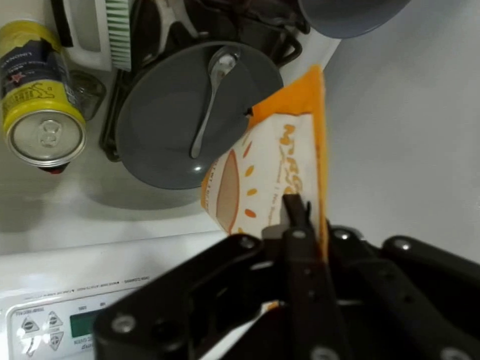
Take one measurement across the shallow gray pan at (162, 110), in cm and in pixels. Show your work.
Actual size ≈ 18.6 cm
Opposite edges: (134, 175), (242, 44)
Apparent size = √((242 − 134)² + (175 − 44)²) = 170 px
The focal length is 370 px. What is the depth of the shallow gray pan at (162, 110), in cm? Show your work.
Distance from the camera = focal length × actual size ÷ apparent size = 370 × 18.6 ÷ 170 = 40.5 cm
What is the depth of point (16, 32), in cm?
31.5
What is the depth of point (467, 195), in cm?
43.8
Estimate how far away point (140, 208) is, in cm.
57.9
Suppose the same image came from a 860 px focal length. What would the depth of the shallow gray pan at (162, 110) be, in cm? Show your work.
Distance from the camera = focal length × actual size ÷ apparent size = 860 × 18.6 ÷ 170 = 94.1 cm
